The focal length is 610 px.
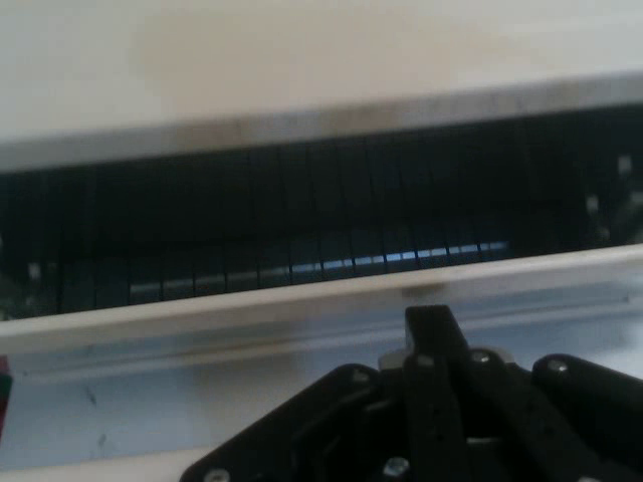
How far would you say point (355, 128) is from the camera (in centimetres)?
19.4

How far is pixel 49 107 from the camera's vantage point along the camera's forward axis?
184 mm

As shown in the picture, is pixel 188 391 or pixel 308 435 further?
pixel 188 391

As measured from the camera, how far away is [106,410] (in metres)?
0.432

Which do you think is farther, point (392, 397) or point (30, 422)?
point (30, 422)

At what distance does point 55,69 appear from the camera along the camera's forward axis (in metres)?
0.189

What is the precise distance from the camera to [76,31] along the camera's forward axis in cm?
19.5

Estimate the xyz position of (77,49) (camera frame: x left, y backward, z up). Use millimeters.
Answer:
(76, -192, 60)

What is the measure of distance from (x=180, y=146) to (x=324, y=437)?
0.110 m

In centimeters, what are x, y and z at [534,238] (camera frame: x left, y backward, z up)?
(-16.1, -46.3, 0.1)

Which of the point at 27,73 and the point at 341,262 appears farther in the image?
the point at 341,262

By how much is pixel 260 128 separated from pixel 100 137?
48mm

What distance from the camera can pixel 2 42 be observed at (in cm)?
19.3

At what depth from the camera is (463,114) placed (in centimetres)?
19.5

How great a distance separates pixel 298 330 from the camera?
44.6cm

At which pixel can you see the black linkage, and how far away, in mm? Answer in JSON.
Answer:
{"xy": [443, 422], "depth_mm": 108}

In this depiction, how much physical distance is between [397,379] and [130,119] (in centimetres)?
11.0

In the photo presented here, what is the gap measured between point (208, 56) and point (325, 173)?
11.89 inches
